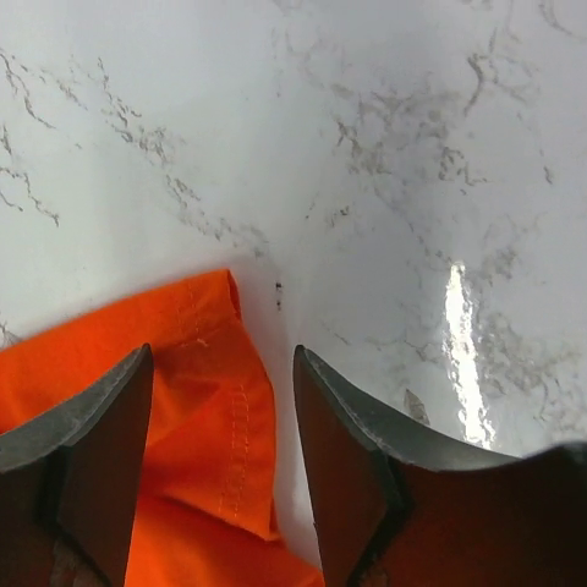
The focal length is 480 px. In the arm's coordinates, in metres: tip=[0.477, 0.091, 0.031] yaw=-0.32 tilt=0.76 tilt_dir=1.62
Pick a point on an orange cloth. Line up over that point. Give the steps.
Orange cloth: pixel (203, 532)
Where the gripper would land: (225, 358)
Offset right in the picture ≈ -0.006 m
Offset up in the picture ≈ -0.060 m
Picture right, in the arm's axes = (cos(yaw), sin(yaw)) = (cos(-0.32), sin(-0.32)) = (0.949, -0.315)
Picture up, in the arm's axes = (-sin(yaw), cos(yaw)) = (0.315, 0.949)
Move = offset right × picture right + offset up × picture up = -0.006 × (0.949, -0.315) + (-0.060) × (0.315, 0.949) = (-0.025, -0.055) m
Goal = tip + move = (0.477, 0.091) + (-0.025, -0.055) = (0.452, 0.036) m
Length of the move = √((-0.025)² + (-0.055)²) = 0.060 m
Lined up already (within 0.02 m)? 0.060 ≥ 0.02, so no
